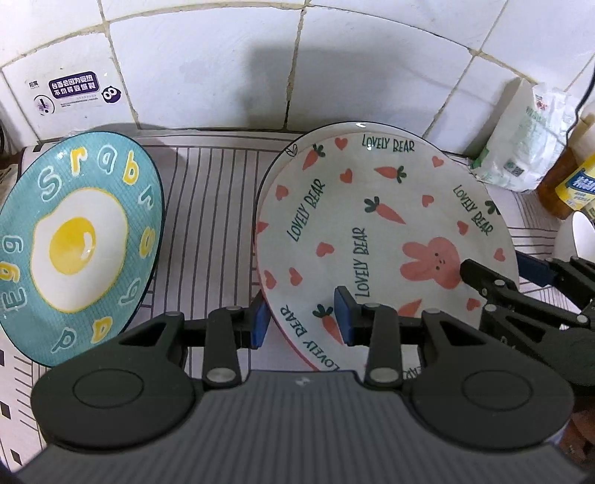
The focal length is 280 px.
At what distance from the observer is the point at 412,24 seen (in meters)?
0.15

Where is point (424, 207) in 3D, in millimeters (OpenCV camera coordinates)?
(95, -18, 198)

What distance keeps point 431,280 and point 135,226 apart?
8.59 inches

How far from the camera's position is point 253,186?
221 millimetres

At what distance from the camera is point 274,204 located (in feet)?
0.53

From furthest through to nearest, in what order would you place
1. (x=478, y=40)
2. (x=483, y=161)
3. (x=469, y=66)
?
(x=483, y=161) → (x=469, y=66) → (x=478, y=40)

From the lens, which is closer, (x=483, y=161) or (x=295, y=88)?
(x=295, y=88)

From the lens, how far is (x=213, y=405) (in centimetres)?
4.9

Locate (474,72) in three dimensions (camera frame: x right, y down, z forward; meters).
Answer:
(0.159, -0.144, 0.185)

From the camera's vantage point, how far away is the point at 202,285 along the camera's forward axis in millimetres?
185

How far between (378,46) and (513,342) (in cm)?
21.5

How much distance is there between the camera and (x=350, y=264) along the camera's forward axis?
0.561 feet

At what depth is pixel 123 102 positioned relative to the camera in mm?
199

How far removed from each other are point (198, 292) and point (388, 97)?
0.23m

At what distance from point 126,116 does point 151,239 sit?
14.2 centimetres

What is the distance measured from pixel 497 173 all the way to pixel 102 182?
39.5 centimetres

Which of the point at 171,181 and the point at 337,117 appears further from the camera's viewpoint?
the point at 337,117

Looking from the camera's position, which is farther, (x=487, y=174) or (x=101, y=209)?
(x=487, y=174)

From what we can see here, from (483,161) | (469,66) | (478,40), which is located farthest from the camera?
(483,161)

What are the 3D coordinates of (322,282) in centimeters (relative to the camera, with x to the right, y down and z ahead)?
(1.2, 2.9, 15.7)

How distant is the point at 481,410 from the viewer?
4.1cm

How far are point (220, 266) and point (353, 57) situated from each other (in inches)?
7.47

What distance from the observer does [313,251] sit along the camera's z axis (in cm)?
16.5
